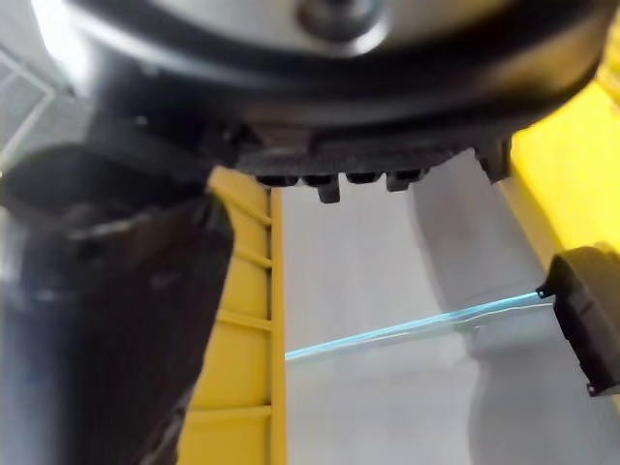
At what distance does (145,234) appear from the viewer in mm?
43

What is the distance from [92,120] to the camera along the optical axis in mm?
44

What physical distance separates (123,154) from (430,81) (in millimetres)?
54

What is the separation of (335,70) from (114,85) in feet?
0.127

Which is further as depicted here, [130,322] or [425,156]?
[425,156]

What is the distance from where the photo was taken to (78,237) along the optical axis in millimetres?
39

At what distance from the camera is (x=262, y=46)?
5.2 centimetres

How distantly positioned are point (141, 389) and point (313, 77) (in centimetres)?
6.1

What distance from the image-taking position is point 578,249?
237mm

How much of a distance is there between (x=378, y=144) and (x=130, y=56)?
0.160 ft

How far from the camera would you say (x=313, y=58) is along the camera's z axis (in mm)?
52

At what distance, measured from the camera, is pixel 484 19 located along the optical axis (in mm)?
50

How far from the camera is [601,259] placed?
0.221m

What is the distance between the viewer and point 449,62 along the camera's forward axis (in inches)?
2.11

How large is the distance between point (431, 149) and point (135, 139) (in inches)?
2.33

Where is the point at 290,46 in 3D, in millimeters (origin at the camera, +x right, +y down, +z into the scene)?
(-5, -34, 52)

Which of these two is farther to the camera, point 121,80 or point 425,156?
point 425,156

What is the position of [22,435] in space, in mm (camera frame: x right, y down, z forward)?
(-42, 28, 40)

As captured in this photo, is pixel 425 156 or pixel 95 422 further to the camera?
pixel 425 156

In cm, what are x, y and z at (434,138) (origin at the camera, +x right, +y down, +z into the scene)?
(2.5, -2.2, 6.3)
